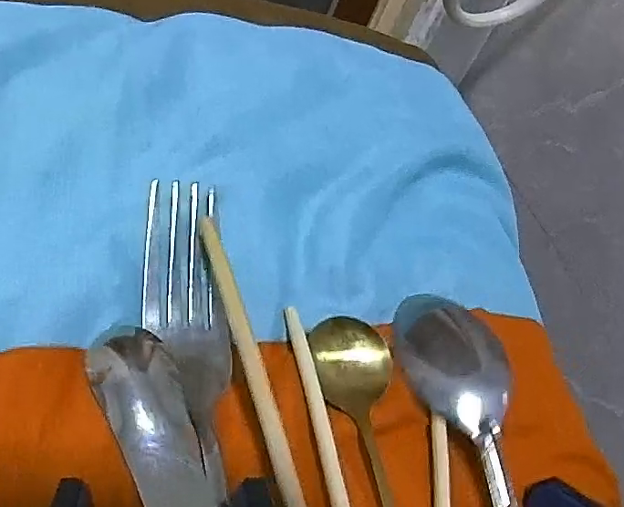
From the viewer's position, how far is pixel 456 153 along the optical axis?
0.257 metres

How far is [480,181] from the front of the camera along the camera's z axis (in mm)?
266

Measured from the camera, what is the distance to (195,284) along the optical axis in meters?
0.157

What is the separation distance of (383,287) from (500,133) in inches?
24.51

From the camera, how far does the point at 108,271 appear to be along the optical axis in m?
0.147

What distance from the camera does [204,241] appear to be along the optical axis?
16.5cm

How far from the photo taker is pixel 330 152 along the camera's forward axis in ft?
0.699

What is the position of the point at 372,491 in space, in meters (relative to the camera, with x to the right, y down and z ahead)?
(0.019, 0.063, 0.144)

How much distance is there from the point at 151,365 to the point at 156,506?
3.5 cm

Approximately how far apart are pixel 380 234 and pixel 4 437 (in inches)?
5.73

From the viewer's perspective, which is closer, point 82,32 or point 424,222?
point 82,32

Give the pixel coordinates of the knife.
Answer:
[163, 460]

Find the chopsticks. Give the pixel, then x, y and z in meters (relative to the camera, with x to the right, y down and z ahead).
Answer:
[259, 378], at (-0.013, 0.032, 0.143)

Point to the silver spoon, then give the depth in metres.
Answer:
(455, 369), 0.172 metres

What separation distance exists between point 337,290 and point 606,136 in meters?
0.562

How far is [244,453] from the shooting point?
0.438ft

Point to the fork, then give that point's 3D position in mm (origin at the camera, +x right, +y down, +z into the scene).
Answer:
[186, 296], at (-35, 12, 153)

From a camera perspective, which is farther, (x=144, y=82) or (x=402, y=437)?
(x=144, y=82)

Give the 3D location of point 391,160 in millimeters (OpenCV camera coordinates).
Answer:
(34, -38, 227)

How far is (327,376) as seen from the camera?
0.518 ft

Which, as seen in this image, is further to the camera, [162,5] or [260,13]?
[260,13]

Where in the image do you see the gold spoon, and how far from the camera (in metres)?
(350, 360), 0.163 metres
